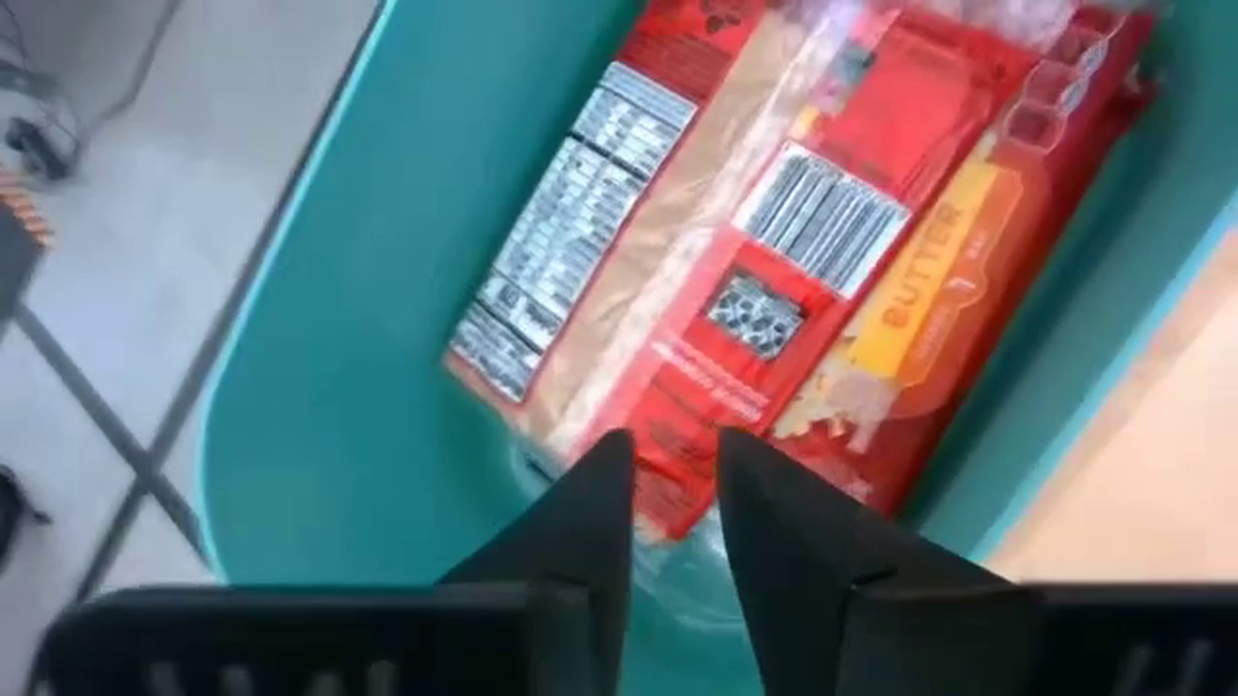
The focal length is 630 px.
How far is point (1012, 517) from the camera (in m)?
0.141
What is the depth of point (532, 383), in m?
0.202
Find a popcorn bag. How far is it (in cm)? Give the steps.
Location: (813, 252)
Edge pixels: (731, 217), (855, 309)
Size in pixels = √((855 - 731)² + (309 - 217)²) = 154 px
Real size ≈ 4.2 cm
Distance from the camera = focal length × real size / size in pixels = 630 × 4.2 / 154 = 17.2 cm
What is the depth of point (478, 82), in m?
0.183
